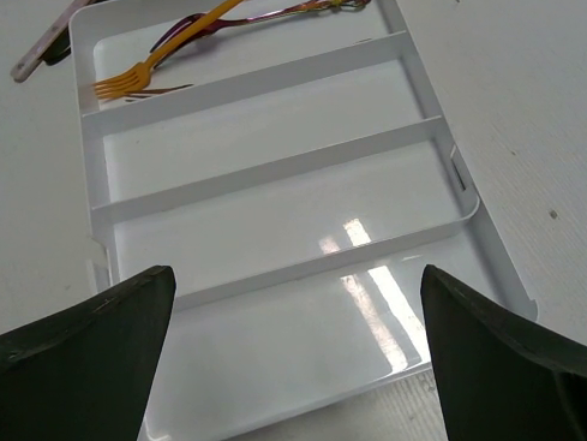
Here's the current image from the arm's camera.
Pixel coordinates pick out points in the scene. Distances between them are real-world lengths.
How far apart, point to point, are the spot at x=291, y=433 and the spot at x=585, y=180? A rough figure will do. Write numbers in words.
twenty-eight centimetres
How far apart, point to point, are the spot at x=400, y=39 and the spot at x=217, y=105? A rough figure will do. Write numbers in words.
sixteen centimetres
How far apart, point to point, are the spot at x=507, y=382 and the spot at x=243, y=437? A rough figure will do. Write numbers in words.
twenty-seven centimetres
Could you estimate how far the spot at x=585, y=180 is from the camera? A rough figure will do. Write numbers in words.
thirty-five centimetres
The spot at x=291, y=433: more than 18 centimetres from the lens or not? True or false?
true
Which one is closer to the lens, the spot at x=243, y=437 or the spot at x=507, y=382, in this image?
the spot at x=507, y=382
The spot at x=400, y=39 is it farther from camera than the spot at x=309, y=370? True or false?
true
